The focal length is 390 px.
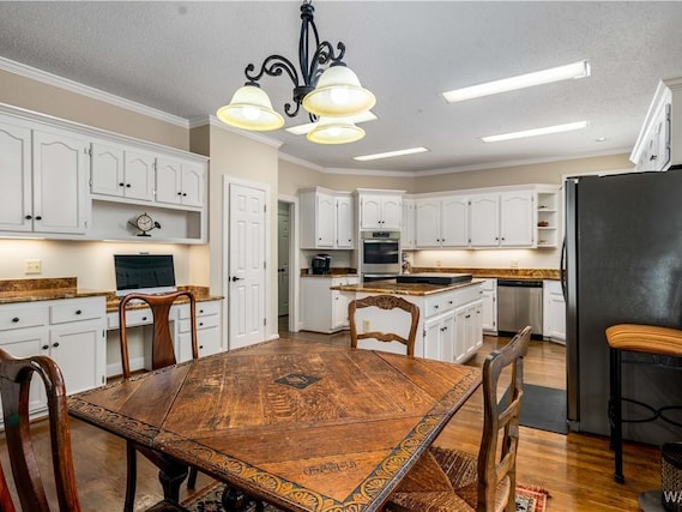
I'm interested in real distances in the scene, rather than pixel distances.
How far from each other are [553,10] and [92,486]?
385cm

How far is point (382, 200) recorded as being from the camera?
6.69 m

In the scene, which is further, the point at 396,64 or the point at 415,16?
the point at 396,64

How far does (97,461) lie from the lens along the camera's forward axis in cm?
233

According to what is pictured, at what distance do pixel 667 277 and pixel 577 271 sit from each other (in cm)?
49

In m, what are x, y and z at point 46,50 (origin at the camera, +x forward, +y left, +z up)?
(2.95, 2.22, 1.55)

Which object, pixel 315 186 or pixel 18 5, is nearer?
pixel 18 5

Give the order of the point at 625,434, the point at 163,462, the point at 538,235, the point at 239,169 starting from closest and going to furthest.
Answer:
the point at 163,462 → the point at 625,434 → the point at 239,169 → the point at 538,235

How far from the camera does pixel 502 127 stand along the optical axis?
476 cm

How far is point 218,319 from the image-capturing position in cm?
426

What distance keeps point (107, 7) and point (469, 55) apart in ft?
8.22

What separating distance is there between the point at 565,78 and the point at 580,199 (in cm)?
136

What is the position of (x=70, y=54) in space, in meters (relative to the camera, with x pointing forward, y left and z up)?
(3.00, 2.08, 1.55)

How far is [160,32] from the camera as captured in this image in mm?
2724

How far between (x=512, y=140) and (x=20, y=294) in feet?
18.5

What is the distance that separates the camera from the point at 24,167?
299cm

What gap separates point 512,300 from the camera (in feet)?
19.3

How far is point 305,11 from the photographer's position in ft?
6.10

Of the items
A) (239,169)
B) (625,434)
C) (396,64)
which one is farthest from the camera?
(239,169)

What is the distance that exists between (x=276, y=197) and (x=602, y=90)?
3744 millimetres

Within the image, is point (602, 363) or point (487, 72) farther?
point (487, 72)

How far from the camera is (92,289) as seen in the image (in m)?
3.68

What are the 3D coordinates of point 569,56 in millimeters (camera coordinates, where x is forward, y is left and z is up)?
(3070, -1771, 1540)
